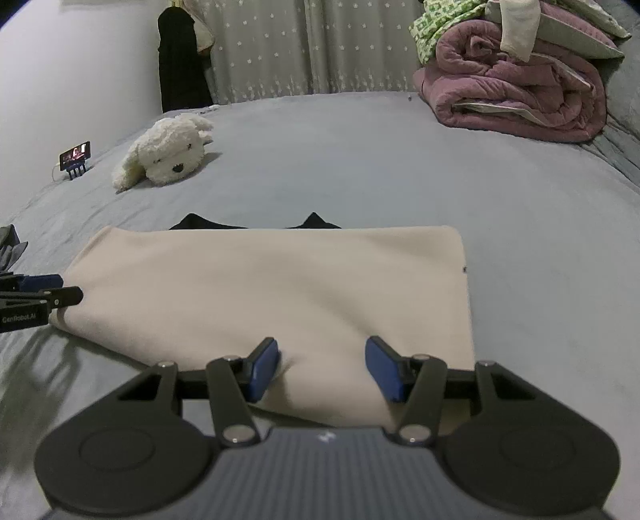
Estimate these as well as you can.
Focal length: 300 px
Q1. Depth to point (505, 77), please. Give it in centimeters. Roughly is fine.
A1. About 51 cm

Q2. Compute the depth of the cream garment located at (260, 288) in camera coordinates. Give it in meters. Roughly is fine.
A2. About 0.18 m

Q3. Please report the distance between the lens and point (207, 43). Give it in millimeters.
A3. About 1780 mm

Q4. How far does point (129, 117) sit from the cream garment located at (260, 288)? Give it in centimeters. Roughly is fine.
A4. About 238 cm

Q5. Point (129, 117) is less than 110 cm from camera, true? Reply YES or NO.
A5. NO

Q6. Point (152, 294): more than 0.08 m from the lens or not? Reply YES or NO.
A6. YES

